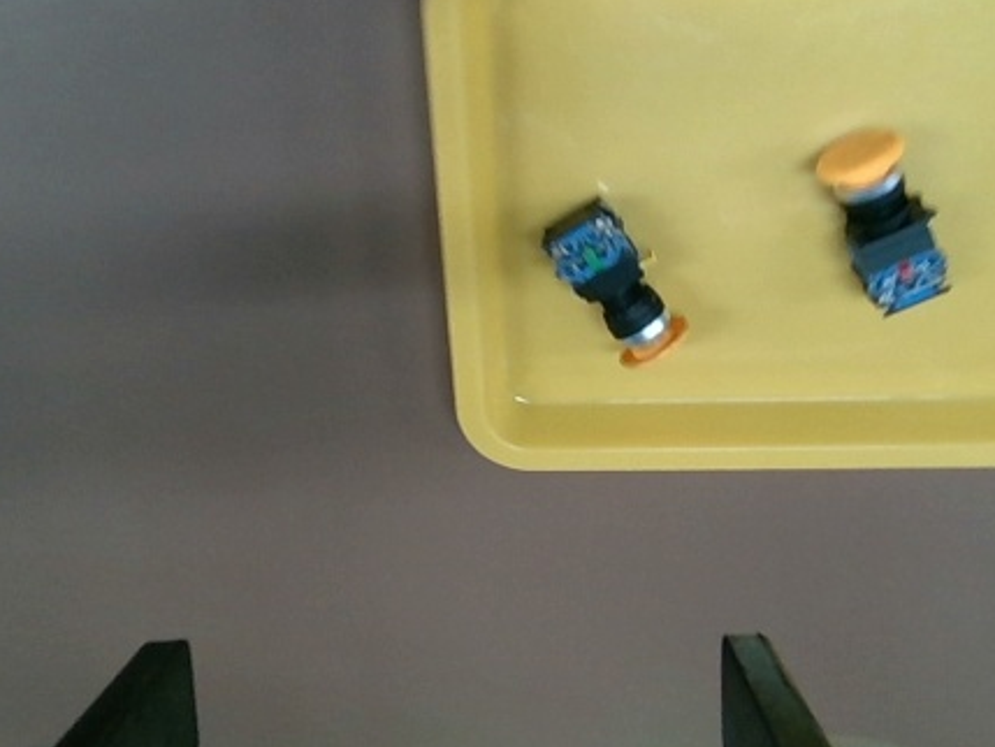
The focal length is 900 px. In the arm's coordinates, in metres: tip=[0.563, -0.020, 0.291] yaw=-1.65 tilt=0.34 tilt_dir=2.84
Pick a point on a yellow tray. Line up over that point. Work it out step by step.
Yellow tray: at (664, 66)
Where the gripper would land: (534, 187)
Gap right in the picture ≈ 0.058 m
Gap up in the picture ≈ 0.057 m
Picture right, in the arm's axes = (cos(yaw), sin(yaw)) = (cos(-1.65), sin(-1.65)) = (-0.079, -0.997)
Picture up, in the arm's axes = (-sin(yaw), cos(yaw)) = (0.997, -0.079)
Move = gap right · picture right + gap up · picture up = 0.058 · (-0.079, -0.997) + 0.057 · (0.997, -0.079) = (0.052, -0.062) m
Target = tip + move = (0.563, -0.020) + (0.052, -0.062) = (0.615, -0.082) m
Distance to move = √(0.052² + (-0.062)²) = 0.081 m
Lined up to begin with (within 0.02 m)? 0.081 ≥ 0.02, so no
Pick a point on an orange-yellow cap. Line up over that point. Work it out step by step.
Orange-yellow cap: at (861, 158)
Where the gripper would land: (534, 187)
Gap right in the picture ≈ 0.143 m
Gap up in the picture ≈ 0.022 m
Picture right, in the arm's axes = (cos(yaw), sin(yaw)) = (cos(-1.65), sin(-1.65)) = (-0.079, -0.997)
Picture up, in the arm's axes = (-sin(yaw), cos(yaw)) = (0.997, -0.079)
Move = gap right · picture right + gap up · picture up = 0.143 · (-0.079, -0.997) + 0.022 · (0.997, -0.079) = (0.011, -0.144) m
Target = tip + move = (0.563, -0.020) + (0.011, -0.144) = (0.574, -0.164) m
Distance to move = √(0.011² + (-0.144)²) = 0.144 m
Lined up to begin with (within 0.02 m)? 0.144 ≥ 0.02, so no
